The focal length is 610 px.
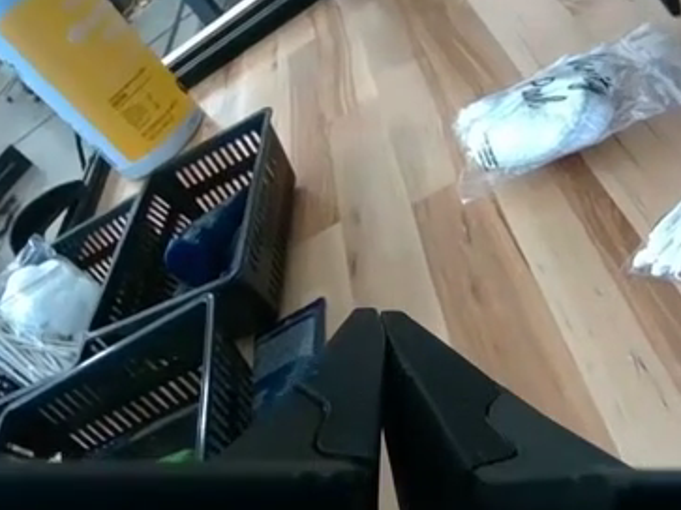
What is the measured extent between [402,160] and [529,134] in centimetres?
10.7

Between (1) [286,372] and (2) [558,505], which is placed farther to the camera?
(1) [286,372]

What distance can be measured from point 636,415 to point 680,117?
146 mm

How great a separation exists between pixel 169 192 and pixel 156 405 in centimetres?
17.2

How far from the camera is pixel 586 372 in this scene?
22.6 cm

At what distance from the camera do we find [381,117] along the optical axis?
1.390 feet

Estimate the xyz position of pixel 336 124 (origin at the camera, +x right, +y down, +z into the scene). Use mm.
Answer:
(-3, -98, 453)

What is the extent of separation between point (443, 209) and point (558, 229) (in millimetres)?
68

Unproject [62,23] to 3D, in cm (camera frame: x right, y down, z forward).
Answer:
(-23.7, -19.8, 50.6)

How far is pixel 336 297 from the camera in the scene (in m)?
0.330

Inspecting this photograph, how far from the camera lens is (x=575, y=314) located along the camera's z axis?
244 mm

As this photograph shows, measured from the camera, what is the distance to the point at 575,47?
353 millimetres

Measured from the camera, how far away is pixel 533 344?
24.6cm

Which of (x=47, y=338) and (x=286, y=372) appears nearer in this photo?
(x=286, y=372)

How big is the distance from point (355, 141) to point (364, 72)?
9.0 cm

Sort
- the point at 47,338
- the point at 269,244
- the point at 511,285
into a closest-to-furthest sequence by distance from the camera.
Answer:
1. the point at 511,285
2. the point at 269,244
3. the point at 47,338

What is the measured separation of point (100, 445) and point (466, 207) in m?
0.248

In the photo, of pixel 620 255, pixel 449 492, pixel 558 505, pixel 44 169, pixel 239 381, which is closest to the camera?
pixel 558 505

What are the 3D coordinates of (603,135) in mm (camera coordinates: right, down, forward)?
(120, -55, 280)

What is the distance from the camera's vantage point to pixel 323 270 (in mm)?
351

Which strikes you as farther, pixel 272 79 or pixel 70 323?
pixel 272 79

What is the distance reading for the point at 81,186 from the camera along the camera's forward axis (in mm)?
630

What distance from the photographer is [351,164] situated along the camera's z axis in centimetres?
40.8
